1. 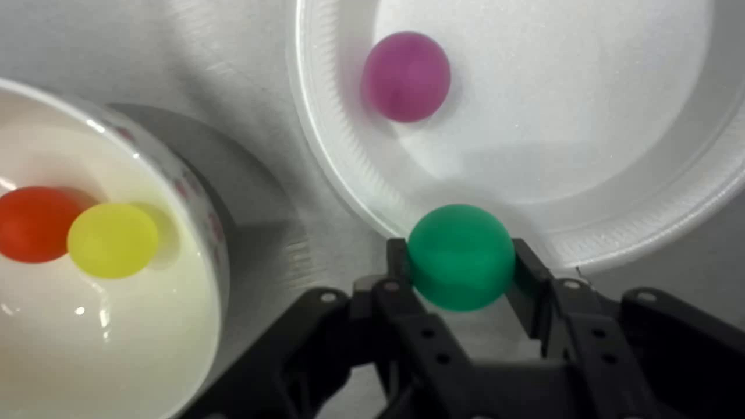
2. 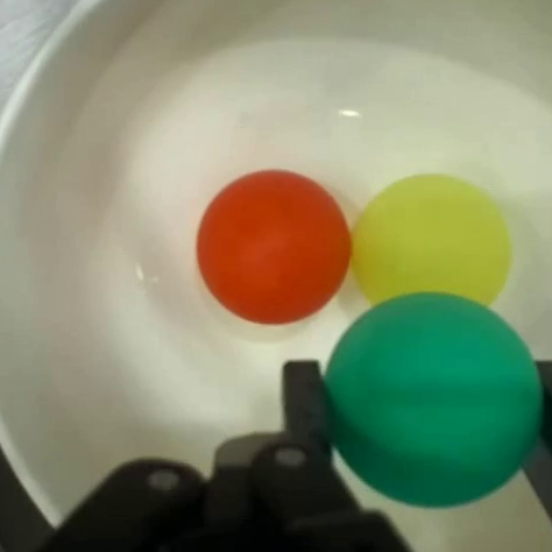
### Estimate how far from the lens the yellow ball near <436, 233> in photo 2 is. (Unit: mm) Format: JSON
{"answer_mm": 209}

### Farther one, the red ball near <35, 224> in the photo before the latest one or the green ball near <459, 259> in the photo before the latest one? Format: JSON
{"answer": "red ball"}

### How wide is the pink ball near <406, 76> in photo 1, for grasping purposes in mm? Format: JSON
{"answer_mm": 41}

